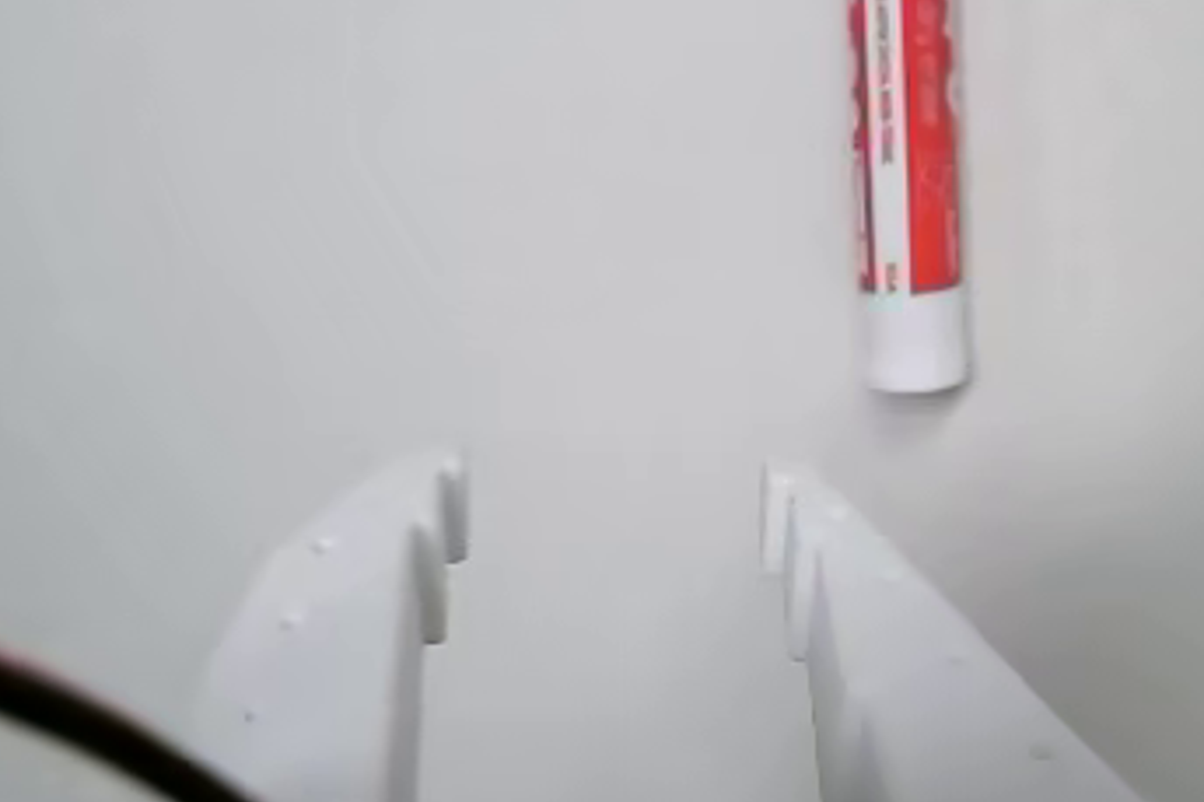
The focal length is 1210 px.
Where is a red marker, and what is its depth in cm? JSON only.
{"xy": [904, 22], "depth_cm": 18.9}
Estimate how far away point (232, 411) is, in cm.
24.4
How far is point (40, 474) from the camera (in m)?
0.259
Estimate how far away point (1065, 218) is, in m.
0.200
